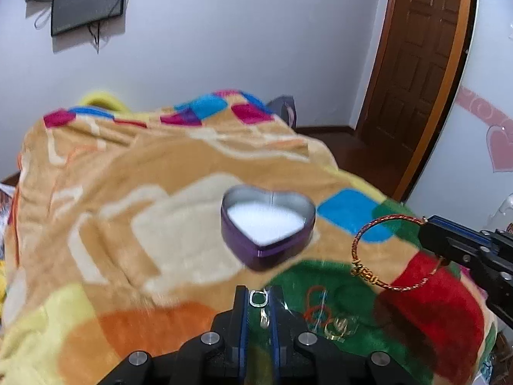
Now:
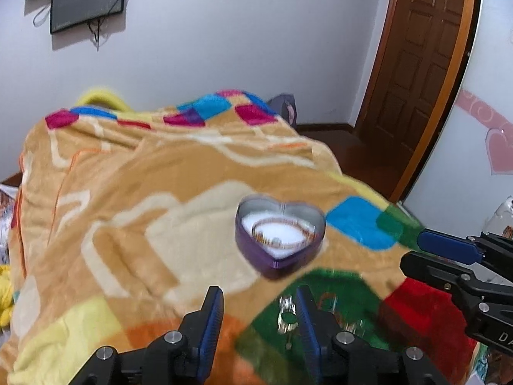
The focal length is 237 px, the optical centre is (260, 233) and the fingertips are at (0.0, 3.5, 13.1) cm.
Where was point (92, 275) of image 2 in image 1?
[75, 264]
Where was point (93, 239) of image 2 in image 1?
[79, 230]
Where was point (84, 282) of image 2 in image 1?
[66, 271]
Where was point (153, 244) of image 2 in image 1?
[137, 235]
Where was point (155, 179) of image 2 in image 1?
[144, 172]
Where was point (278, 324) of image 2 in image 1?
[261, 317]
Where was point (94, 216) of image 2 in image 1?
[82, 209]
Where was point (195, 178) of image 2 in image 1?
[183, 171]
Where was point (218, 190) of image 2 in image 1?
[206, 182]
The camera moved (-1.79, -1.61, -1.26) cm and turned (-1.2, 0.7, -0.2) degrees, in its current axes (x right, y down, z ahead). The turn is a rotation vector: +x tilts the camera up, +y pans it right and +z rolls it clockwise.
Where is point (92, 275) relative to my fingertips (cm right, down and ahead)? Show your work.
Same point in image 1: (75, 264)
Lens distortion: too large to triangulate
Estimated depth ≈ 19.8 cm
Right of the camera ≈ -17.5 cm
Down from the camera ≈ 4.4 cm
Offset = (right, down, depth) − fingertips = (-17.5, 4.4, 19.8) − (0.0, 3.5, 13.1) = (-17.5, 0.9, 6.7) cm
Between the fingers? no
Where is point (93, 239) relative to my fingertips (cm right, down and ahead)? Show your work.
Same point in image 1: (79, 230)
Lens distortion: too large to triangulate
Estimated depth ≈ 22.5 cm
Right of the camera ≈ -19.4 cm
Down from the camera ≈ 0.7 cm
Offset = (right, down, depth) − fingertips = (-19.4, 0.7, 22.5) − (0.0, 3.5, 13.1) = (-19.4, -2.8, 9.4) cm
Between the fingers? no
